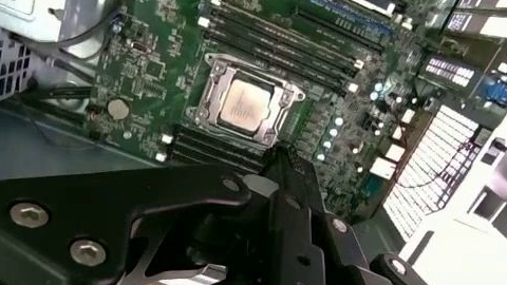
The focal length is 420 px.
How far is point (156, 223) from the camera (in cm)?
9.6
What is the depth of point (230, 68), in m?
0.394
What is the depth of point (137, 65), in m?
0.397
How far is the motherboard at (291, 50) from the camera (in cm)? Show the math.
Real size ≈ 28.3 cm
Endpoints: (127, 3), (415, 87)
Size in the image = √((415 - 127)² + (87 - 3)²) = 300 px
Distance from the camera = focal length · real size / size in the image = 420 · 28.3 / 300 = 39.6 cm
